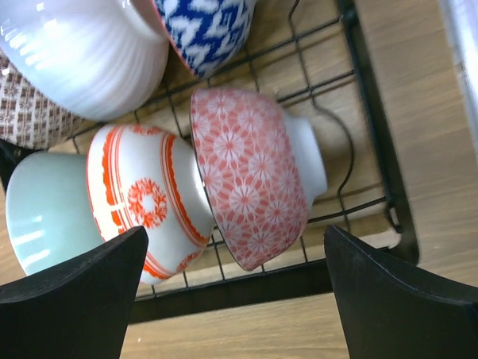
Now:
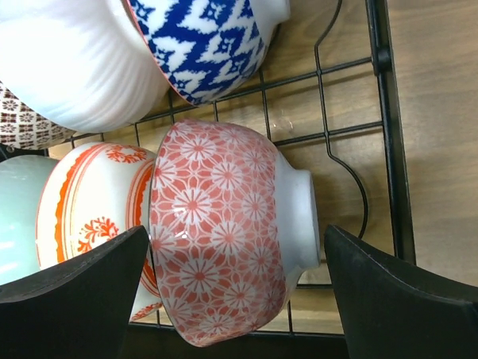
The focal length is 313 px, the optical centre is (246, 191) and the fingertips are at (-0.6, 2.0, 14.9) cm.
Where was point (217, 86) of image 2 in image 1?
[217, 58]
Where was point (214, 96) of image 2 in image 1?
[214, 68]
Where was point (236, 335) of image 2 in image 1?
[273, 253]
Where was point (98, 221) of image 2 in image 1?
[141, 182]
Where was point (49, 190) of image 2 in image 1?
[92, 165]
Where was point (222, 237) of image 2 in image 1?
[257, 166]
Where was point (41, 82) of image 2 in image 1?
[65, 76]
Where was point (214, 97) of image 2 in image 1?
[214, 69]
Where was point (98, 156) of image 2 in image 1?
[124, 132]
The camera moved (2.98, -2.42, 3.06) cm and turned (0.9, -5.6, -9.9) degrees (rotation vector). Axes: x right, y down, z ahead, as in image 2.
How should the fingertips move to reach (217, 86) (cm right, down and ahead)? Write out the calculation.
Same point in image 1: (217, 58)
Lens distortion: small
Without the rotation = (217, 58) rotated by (-0.9, 5.6, 9.9) degrees = (270, 63)
Shift in x = 270 - 217 = 53 px
Pixels from centre = 270 - 246 = 24 px
Depth = (focal length * move right - pixels from centre * move ahead) / shift = (313 * 2.98 - 24 * 3.06) / 53 = (932.74 - 73.44) / 53 = 859.3 / 53 = 16.2 cm
Right of the camera = (x - centre x) * depth / focal length = (217 - 246) * 16.2 / 313 = -1.5 cm
Down from the camera = (y - centre y) * depth / focal length = (86 - 191) * 16.2 / 313 = -5.4 cm
Offset = (right, down, depth) - fingertips = (-1.5, -5.4, 16.2) - (-0.6, 2.0, 14.9) = (-0.9, -7.4, 1.3) cm
Between the fingers? no
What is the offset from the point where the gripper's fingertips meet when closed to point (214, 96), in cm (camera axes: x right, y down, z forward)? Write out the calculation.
Same point in image 1: (214, 68)
Lens distortion: small
Without the rotation = (214, 68) rotated by (-0.9, 5.6, 9.9) degrees = (266, 73)
Shift in x = 266 - 214 = 52 px
Pixels from centre = 266 - 246 = 20 px
Depth = (focal length * move right - pixels from centre * move ahead) / shift = (313 * 2.98 - 20 * 3.06) / 52 = (932.74 - 61.2) / 52 = 871.54 / 52 = 16.8 cm
Right of the camera = (x - centre x) * depth / focal length = (214 - 246) * 16.8 / 313 = -1.7 cm
Down from the camera = (y - centre y) * depth / focal length = (96 - 191) * 16.8 / 313 = -5.1 cm
Offset = (right, down, depth) - fingertips = (-1.7, -5.1, 16.8) - (-0.6, 2.0, 14.9) = (-1.1, -7.1, 1.9) cm
Between the fingers? no
